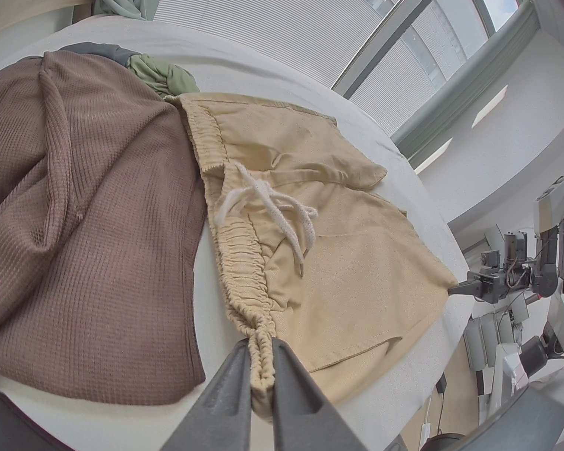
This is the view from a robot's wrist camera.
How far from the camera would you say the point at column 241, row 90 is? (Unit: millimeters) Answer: About 356 mm from the camera.
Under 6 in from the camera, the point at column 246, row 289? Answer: yes
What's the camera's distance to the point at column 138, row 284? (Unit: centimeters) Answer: The point at column 138, row 284 sits about 9.0 cm away.
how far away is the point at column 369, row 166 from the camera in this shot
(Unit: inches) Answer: About 15.3 in.
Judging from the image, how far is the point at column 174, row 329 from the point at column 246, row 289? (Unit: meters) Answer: About 0.049 m.
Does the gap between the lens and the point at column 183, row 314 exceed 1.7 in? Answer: yes
